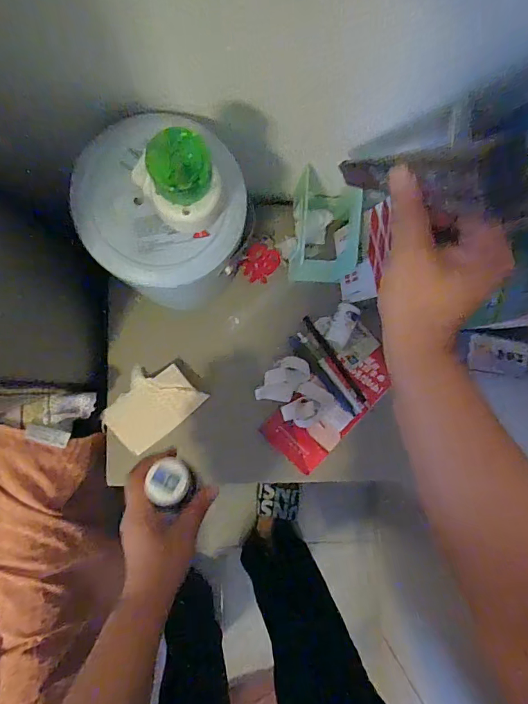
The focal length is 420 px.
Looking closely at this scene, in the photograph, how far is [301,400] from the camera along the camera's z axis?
22.29 inches

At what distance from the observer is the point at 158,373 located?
55.3cm

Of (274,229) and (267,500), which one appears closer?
(274,229)

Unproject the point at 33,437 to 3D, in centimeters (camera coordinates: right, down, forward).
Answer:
(-25.8, 9.6, 46.7)

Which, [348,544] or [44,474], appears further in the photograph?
[348,544]

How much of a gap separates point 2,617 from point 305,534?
763mm

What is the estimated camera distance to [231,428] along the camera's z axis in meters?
0.567

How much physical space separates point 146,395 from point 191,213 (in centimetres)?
29.6

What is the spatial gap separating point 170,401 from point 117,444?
9.2cm

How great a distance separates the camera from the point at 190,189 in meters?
0.320

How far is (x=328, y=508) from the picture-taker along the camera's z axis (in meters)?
1.112

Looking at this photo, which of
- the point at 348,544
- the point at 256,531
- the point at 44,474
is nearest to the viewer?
the point at 44,474

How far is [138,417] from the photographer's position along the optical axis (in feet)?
1.813

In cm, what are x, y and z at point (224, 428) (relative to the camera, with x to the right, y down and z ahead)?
(-5.3, 10.3, 56.4)

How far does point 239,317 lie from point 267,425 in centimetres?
15.3

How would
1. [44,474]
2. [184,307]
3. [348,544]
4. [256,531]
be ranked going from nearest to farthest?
[44,474] → [184,307] → [256,531] → [348,544]

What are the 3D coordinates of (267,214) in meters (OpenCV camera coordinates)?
(0.005, -0.184, 0.560)

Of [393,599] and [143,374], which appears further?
[393,599]

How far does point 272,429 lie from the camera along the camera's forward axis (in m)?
0.578

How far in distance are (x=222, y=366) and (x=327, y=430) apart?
6.70 inches

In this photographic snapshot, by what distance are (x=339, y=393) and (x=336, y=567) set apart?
70.1 centimetres

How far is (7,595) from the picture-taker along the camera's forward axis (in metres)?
0.475

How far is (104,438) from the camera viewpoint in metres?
0.555
